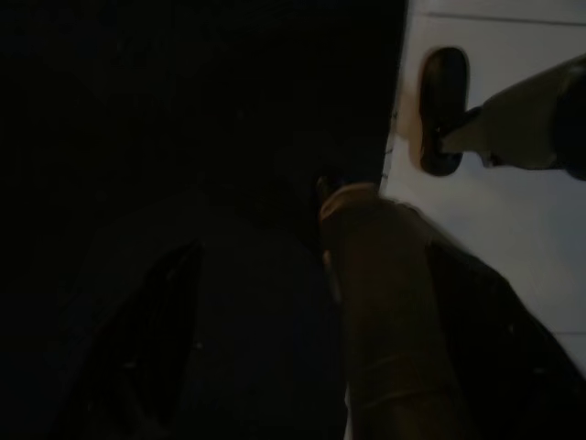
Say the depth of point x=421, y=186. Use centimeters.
Roughly 58.5 cm.

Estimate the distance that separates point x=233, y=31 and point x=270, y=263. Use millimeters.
349 mm or so.

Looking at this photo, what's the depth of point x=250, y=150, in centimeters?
The depth is 55.5 cm.

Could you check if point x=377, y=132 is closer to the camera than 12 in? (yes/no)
No.

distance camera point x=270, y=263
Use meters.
I'd say 0.608 m.

